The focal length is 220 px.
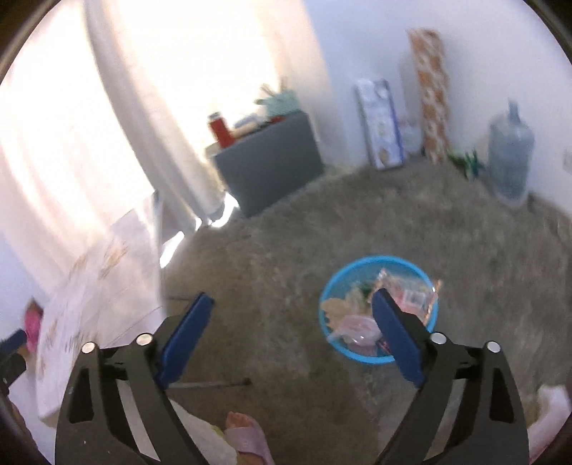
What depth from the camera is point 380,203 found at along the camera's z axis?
0.92 m

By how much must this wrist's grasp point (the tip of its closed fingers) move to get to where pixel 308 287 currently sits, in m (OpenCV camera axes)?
(0.051, 0.146, 0.602)

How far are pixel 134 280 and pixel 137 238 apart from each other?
0.14m

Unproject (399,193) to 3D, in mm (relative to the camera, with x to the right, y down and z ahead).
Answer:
(498, -191, 929)

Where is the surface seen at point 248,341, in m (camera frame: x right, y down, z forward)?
(-0.146, 0.351, 0.642)

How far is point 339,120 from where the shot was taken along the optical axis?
1.01m

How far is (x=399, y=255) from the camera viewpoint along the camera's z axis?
695 mm

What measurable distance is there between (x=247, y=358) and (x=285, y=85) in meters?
1.21

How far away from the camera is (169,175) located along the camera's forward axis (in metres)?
1.01

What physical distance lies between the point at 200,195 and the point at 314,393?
1.06m

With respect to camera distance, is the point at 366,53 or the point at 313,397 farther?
the point at 366,53

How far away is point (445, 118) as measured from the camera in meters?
0.83

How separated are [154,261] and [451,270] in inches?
31.21

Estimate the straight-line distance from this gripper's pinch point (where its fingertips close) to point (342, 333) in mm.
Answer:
313

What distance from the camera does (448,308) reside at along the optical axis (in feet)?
1.62

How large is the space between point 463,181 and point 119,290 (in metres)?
1.34

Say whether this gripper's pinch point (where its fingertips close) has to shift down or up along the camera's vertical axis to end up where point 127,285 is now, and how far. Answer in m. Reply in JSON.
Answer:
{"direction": "down", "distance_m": 0.048}

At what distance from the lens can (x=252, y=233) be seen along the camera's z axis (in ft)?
3.46

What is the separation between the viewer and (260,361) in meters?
0.58

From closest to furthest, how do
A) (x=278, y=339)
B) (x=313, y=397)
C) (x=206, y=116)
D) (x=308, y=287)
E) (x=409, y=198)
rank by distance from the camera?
1. (x=313, y=397)
2. (x=278, y=339)
3. (x=308, y=287)
4. (x=409, y=198)
5. (x=206, y=116)

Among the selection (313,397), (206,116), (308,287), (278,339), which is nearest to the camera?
(313,397)

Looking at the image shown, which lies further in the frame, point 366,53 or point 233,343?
point 366,53

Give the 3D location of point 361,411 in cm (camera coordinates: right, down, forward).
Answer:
(17.0, 44.0, 38.9)

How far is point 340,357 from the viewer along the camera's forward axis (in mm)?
522

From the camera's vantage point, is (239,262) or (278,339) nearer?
(278,339)

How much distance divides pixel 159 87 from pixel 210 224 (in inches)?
33.48

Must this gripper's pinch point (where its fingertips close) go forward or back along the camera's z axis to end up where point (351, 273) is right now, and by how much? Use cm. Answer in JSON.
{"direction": "forward", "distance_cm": 36.2}
